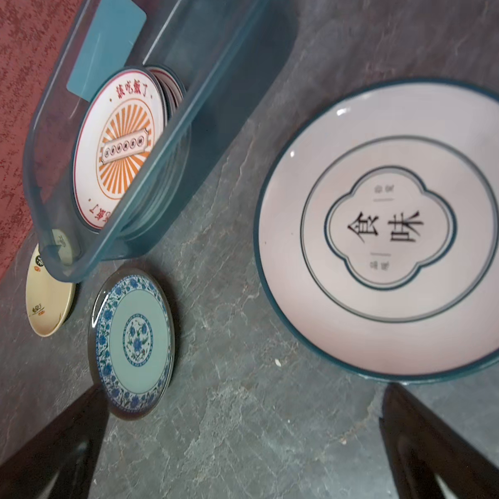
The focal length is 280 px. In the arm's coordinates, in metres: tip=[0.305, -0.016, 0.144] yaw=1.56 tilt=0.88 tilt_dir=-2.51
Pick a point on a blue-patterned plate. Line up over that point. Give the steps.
Blue-patterned plate: at (133, 350)
Going straight down, the gripper lands at: (338, 351)
Error right in the picture ≈ -0.236 m
Error up in the picture ≈ -0.020 m
Picture right, in the arm's axes = (cos(yaw), sin(yaw)) = (cos(1.56), sin(1.56)) = (0.011, 1.000)
Picture up, in the arm's axes = (-sin(yaw), cos(yaw)) = (-1.000, 0.011)
Move = error right × picture right + error up × picture up = -0.236 × (0.011, 1.000) + (-0.020) × (-1.000, 0.011) = (0.017, -0.236) m
New position = tip + move = (0.305, -0.016) + (0.017, -0.236) = (0.322, -0.252) m
Distance to move = √(0.017² + (-0.236)²) = 0.237 m
Lined up before the move (within 0.02 m)? 0.237 ≥ 0.02, so no
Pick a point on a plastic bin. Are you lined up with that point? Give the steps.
Plastic bin: at (208, 37)
Going straight down, the gripper lands at: (338, 351)
Error right in the picture ≈ -0.124 m
Error up in the picture ≈ 0.308 m
Picture right, in the arm's axes = (cos(yaw), sin(yaw)) = (cos(1.56), sin(1.56)) = (0.011, 1.000)
Picture up, in the arm's axes = (-sin(yaw), cos(yaw)) = (-1.000, 0.011)
Move = error right × picture right + error up × picture up = -0.124 × (0.011, 1.000) + 0.308 × (-1.000, 0.011) = (-0.309, -0.121) m
New position = tip + move = (0.305, -0.016) + (-0.309, -0.121) = (-0.004, -0.137) m
Distance to move = √((-0.309)² + (-0.121)²) = 0.332 m
Lined up (within 0.02 m)? 0.332 ≥ 0.02, so no
